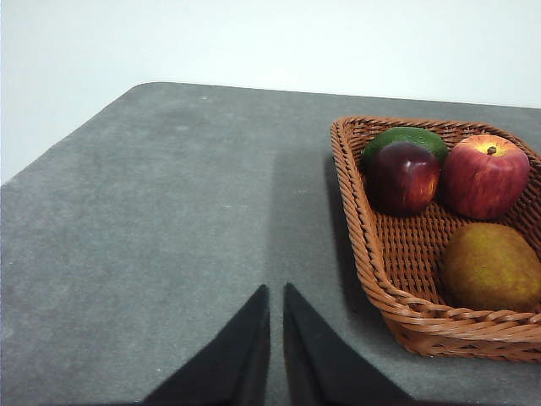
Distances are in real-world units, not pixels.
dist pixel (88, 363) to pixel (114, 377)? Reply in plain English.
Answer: distance from pixel (88, 363) to pixel (114, 377) is roughly 20 millimeters
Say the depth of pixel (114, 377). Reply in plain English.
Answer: The depth of pixel (114, 377) is 218 millimeters.
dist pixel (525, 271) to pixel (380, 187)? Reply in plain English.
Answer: The direct distance between pixel (525, 271) and pixel (380, 187) works out to 134 millimeters.
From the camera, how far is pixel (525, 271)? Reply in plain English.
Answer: Pixel (525, 271) has a depth from the camera of 237 millimeters.
